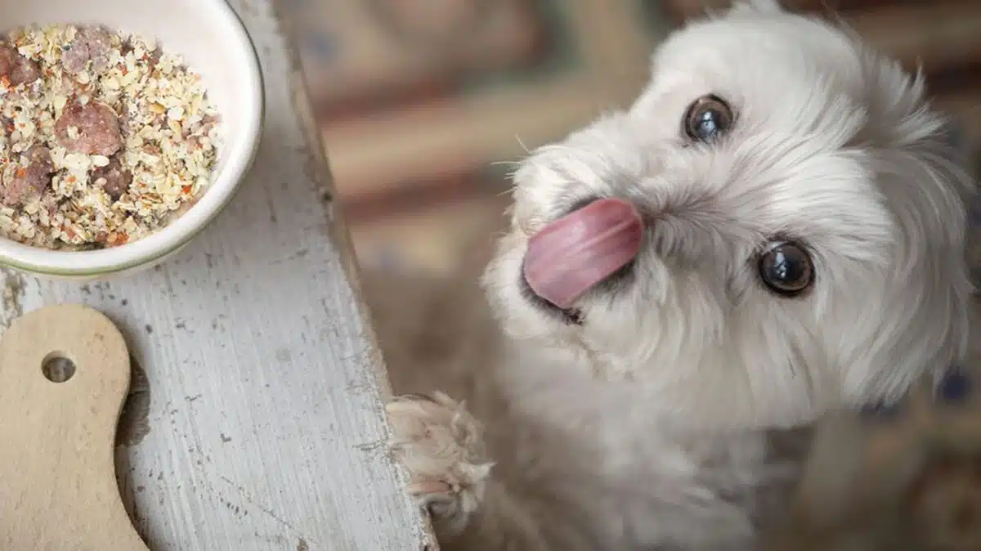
Prompt: Let me check the distance from the spot at (86, 325) to the ground meat chunk at (89, 129).
A. 6 cm B. 2 cm C. 4 cm
Response: A

Prompt: i need the depth for the spot at (75, 175)
A. 25 cm B. 81 cm C. 45 cm D. 14 cm
Response: C

Prompt: Compute the depth of the ground meat chunk at (89, 129) in camera coordinates.
A. 19 cm B. 29 cm C. 45 cm D. 71 cm
Response: C

